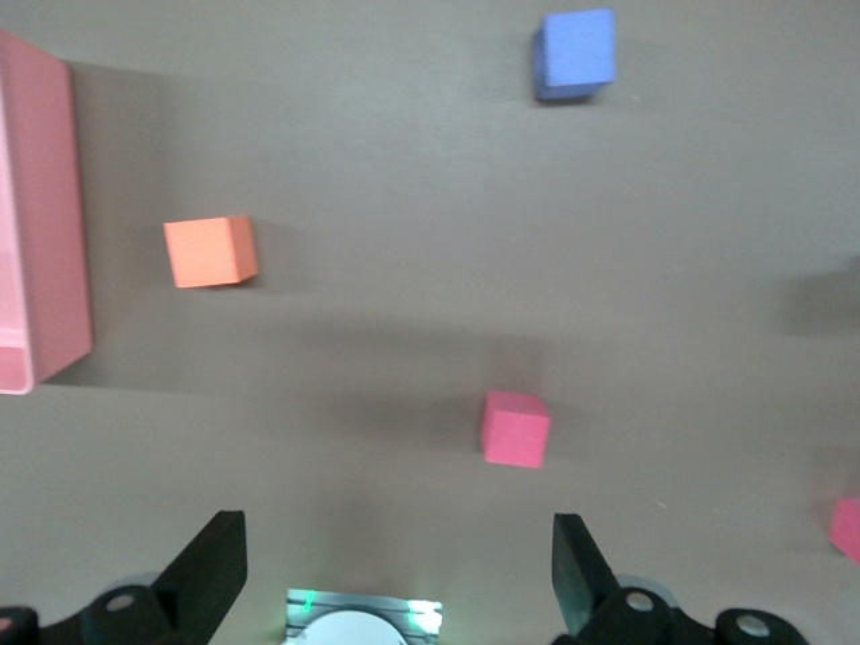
Lining up the fingers on the free blue cube located at (574, 40) means moving them 13.1 centimetres to the right and 28.5 centimetres up.
Measured at the fingertips, my distance to the block located at (212, 251) is 40.7 centimetres.
The gripper's remaining advance to be level with the free blue cube located at (574, 40) is 31.0 centimetres.
